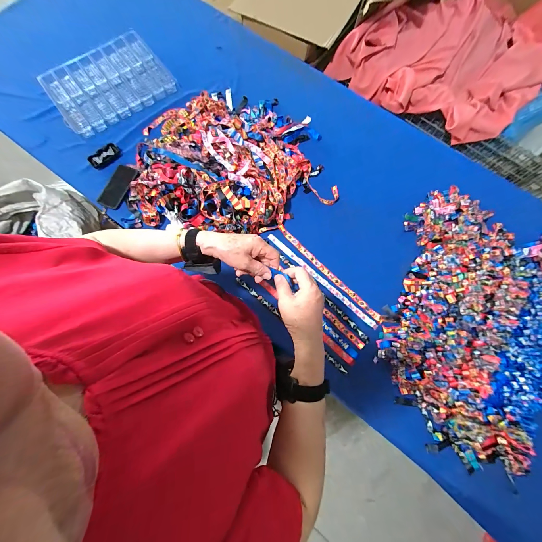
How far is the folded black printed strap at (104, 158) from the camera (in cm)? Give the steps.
Endpoints: (91, 166), (119, 147)
Real size ≈ 11.9 cm
Apparent size = √((119 - 91)² + (166 - 147)²) = 34 px
Focal length ≈ 240 px
Depth = focal length × real size / apparent size = 240 × 11.9 / 34 = 84.0 cm
